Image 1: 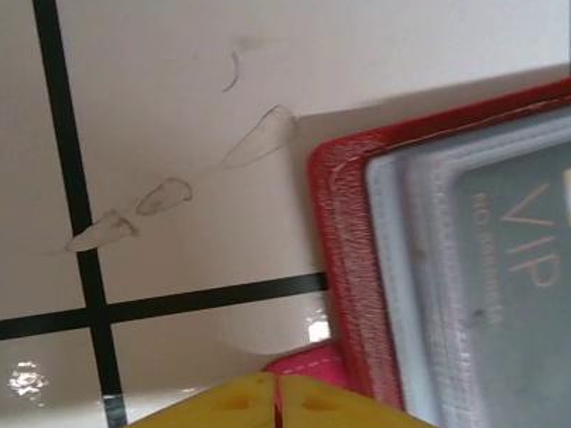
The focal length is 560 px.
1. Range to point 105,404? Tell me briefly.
Estimated at 10.9 centimetres.
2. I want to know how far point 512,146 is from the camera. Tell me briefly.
It's about 10.7 centimetres away.
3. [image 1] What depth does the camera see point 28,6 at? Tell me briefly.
About 9.0 centimetres.
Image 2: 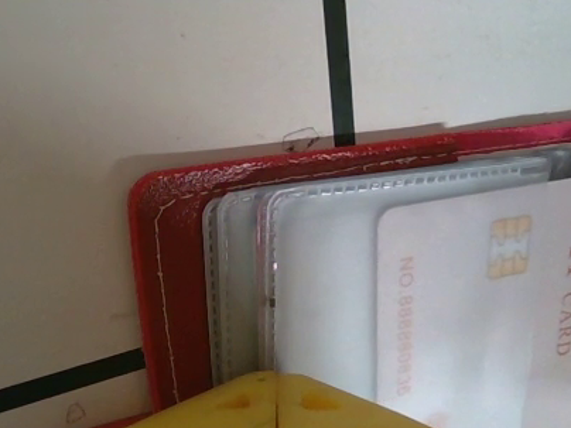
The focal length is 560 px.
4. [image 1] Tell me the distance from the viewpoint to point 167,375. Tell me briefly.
It's about 11.0 centimetres away.
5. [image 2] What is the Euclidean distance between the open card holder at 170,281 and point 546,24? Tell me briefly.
Roughly 8.2 centimetres in a straight line.
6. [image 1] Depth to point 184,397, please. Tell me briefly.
Maybe 11.2 centimetres.
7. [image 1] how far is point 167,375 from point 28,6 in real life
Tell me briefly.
That's roughly 7.2 centimetres.
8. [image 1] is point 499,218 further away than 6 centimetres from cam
yes
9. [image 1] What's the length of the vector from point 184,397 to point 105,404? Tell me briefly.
1.5 centimetres or so.
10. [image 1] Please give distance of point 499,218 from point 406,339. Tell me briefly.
That's roughly 3.0 centimetres.
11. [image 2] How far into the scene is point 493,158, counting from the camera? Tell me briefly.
It's 10.4 centimetres away.
